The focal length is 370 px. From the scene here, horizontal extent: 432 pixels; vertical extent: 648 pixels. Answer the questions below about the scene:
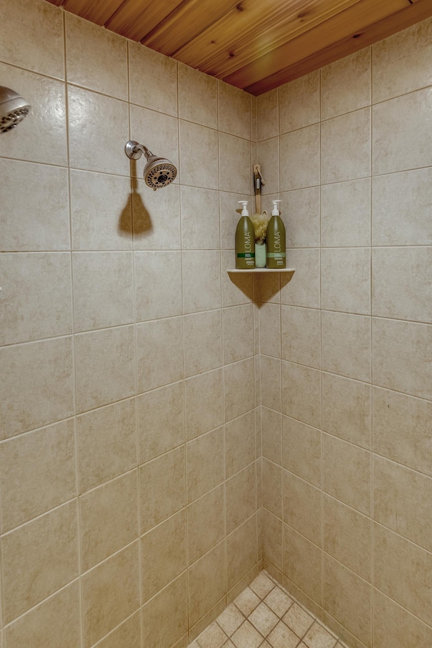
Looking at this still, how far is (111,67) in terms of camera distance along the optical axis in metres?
1.13

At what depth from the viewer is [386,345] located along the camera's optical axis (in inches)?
50.1

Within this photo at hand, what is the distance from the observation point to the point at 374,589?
136cm

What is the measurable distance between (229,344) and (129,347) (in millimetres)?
484

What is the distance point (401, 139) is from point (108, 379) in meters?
1.20

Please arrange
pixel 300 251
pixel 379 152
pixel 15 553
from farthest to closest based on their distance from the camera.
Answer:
pixel 300 251, pixel 379 152, pixel 15 553

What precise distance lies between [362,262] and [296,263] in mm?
287

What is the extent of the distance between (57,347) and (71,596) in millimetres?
759

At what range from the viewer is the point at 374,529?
4.44 feet

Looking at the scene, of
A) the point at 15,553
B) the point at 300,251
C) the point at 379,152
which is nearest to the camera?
the point at 15,553

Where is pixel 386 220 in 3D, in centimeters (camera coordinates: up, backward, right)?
(34, -123, 56)

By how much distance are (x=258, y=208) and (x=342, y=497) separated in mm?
1212

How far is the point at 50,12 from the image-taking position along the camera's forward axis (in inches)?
39.5

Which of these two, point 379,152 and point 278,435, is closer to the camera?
point 379,152

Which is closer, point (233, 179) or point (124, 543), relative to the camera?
point (124, 543)

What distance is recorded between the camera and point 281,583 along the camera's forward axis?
5.63 feet

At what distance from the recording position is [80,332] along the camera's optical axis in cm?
112

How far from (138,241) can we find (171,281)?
0.19 metres

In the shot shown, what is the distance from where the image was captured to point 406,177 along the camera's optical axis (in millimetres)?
1176

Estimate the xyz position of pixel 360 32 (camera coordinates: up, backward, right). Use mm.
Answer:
(906, -1160, 448)

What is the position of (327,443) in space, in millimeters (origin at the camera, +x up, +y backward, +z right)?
(-476, -1482, 441)

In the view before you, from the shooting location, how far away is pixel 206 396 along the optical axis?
4.90 ft
